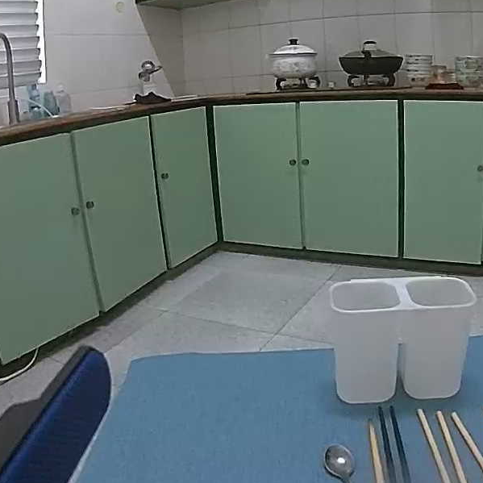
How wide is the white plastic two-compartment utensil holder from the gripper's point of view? 14.5 cm
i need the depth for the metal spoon 42.1 cm
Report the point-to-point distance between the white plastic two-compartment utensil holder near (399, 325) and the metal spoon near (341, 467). 15.5 cm
